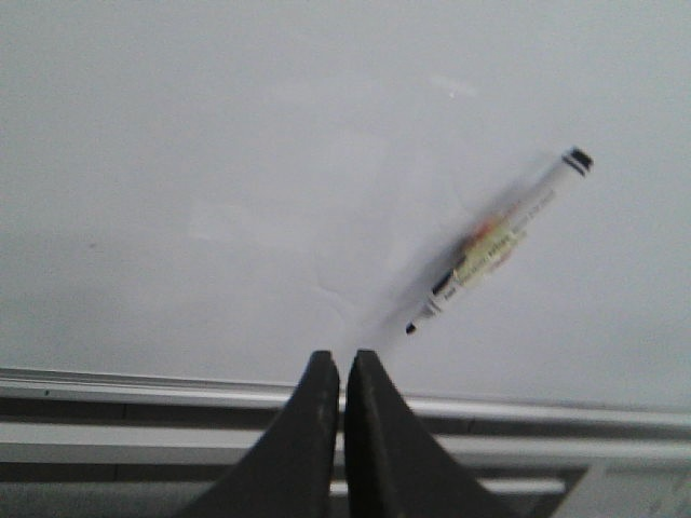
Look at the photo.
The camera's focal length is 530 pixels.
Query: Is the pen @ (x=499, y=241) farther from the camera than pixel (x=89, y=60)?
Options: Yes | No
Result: Yes
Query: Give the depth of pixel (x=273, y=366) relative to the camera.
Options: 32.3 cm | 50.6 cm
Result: 32.3 cm
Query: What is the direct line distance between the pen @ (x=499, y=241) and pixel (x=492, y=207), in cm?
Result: 2.3 cm
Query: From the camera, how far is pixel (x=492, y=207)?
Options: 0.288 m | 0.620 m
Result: 0.288 m
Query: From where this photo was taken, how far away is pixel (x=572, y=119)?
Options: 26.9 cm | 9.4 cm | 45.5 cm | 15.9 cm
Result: 26.9 cm
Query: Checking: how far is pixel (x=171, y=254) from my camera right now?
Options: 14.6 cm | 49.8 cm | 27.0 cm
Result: 27.0 cm
